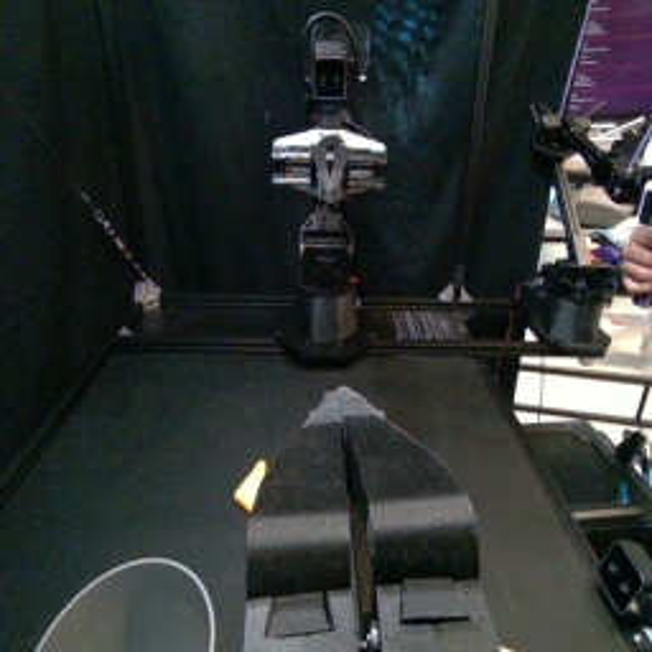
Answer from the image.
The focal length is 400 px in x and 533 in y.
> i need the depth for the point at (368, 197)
101.9 centimeters
